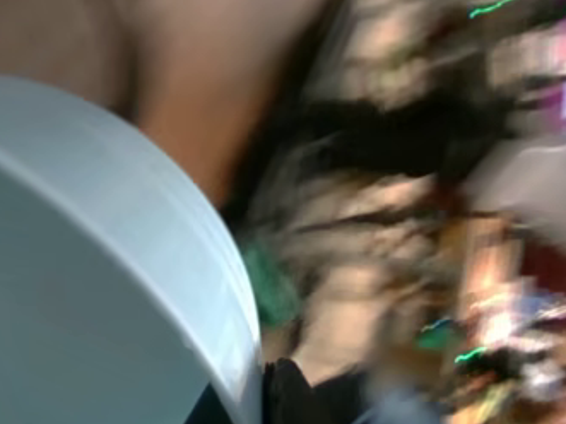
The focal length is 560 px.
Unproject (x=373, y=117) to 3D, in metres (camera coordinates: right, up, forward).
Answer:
(0.060, 0.064, 0.375)

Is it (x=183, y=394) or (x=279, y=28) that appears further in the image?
(x=279, y=28)

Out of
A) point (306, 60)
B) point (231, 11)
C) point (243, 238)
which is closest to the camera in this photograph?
point (231, 11)

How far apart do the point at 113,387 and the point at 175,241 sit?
67 millimetres

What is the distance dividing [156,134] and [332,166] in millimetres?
165

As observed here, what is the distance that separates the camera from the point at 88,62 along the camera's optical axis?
23.9 cm

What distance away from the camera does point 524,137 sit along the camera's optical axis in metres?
0.358

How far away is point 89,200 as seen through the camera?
6.8cm

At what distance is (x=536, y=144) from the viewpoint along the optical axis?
0.359 meters

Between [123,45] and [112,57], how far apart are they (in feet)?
0.033

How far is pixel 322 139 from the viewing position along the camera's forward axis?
1.334 ft

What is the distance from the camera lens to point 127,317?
121 millimetres

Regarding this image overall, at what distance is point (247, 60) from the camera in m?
0.368

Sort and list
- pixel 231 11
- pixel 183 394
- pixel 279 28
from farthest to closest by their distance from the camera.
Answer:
1. pixel 279 28
2. pixel 231 11
3. pixel 183 394

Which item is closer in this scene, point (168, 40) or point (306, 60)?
point (168, 40)

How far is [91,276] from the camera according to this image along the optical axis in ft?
0.389

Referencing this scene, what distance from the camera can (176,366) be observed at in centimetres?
12.2

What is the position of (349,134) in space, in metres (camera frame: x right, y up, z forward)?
(0.046, 0.055, 0.391)

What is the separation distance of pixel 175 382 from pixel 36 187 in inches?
2.89

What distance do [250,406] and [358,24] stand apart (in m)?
0.483

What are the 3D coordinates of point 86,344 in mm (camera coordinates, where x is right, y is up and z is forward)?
(-46, -31, 127)

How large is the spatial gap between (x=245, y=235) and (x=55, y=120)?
30.3cm

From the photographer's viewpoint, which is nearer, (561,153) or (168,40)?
(168,40)
